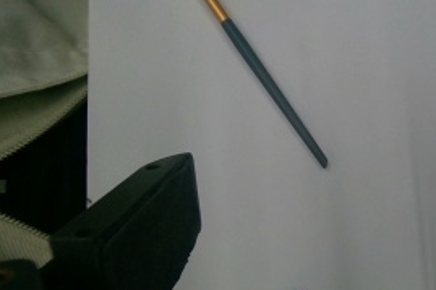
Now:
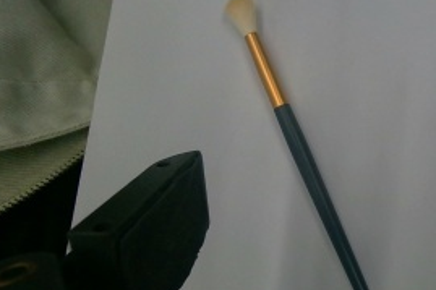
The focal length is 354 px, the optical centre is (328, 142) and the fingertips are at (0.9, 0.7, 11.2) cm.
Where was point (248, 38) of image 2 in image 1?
out of view
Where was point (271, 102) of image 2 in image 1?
[218, 20]
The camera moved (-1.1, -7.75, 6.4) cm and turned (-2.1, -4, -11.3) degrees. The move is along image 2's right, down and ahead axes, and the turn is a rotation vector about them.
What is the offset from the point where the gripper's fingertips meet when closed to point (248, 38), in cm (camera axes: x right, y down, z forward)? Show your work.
In image 1: out of view, so can't triangulate
Depth by eye: about 15.4 cm
Right of the camera = (x - centre x) * depth / focal length = (248 - 328) * 15.4 / 354 = -3.5 cm
Down from the camera = (y - centre y) * depth / focal length = (38 - 142) * 15.4 / 354 = -4.5 cm
Offset = (right, down, depth) - fingertips = (-3.5, -4.5, 15.4) - (0.9, 0.7, 11.2) = (-4.4, -5.2, 4.2) cm
Between the fingers? no
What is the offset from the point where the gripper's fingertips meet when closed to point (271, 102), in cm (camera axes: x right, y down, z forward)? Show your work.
In image 1: (218, 20)
Lens distortion: small
With the camera's turn undone = (218, 20) rotated by (2.1, 4, 11.3) degrees = (270, -9)
Shift in y = -9 - 102 = -111 px
Pixels from centre = -9 - 142 = -151 px
Depth = (focal length * move down - pixels from centre * move ahead) / shift = (354 * (-7.75) - (-151) * 6.4) / (-111) = (-2743.5 - (-966.4)) / (-111) = -1777.1 / (-111) = 16.0 cm
Right of the camera = (x - centre x) * depth / focal length = (271 - 328) * 16.0 / 354 = -2.6 cm
Down from the camera = (y - centre y) * depth / focal length = (102 - 142) * 16.0 / 354 = -1.8 cm
Offset = (right, down, depth) - fingertips = (-2.6, -1.8, 16.0) - (0.9, 0.7, 11.2) = (-3.5, -2.5, 4.8) cm
Between the fingers? no
